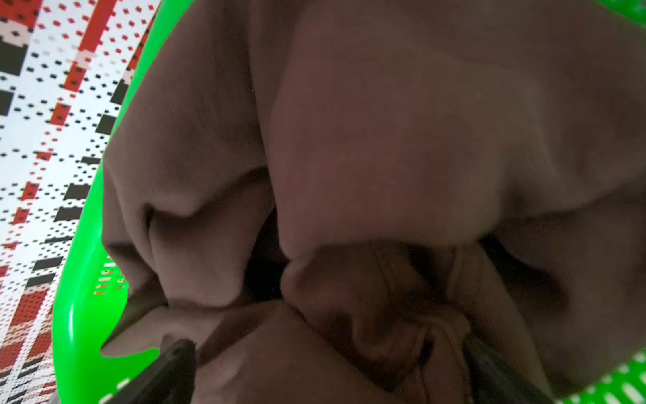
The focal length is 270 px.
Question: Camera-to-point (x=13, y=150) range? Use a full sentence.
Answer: The range from the camera to point (x=13, y=150) is 191 mm.

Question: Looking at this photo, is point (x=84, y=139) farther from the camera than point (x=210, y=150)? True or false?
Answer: true

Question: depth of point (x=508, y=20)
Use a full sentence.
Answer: From the viewpoint of this photo, point (x=508, y=20) is 86 mm away.

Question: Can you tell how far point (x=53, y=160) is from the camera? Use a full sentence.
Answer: The camera sees point (x=53, y=160) at a depth of 214 mm.

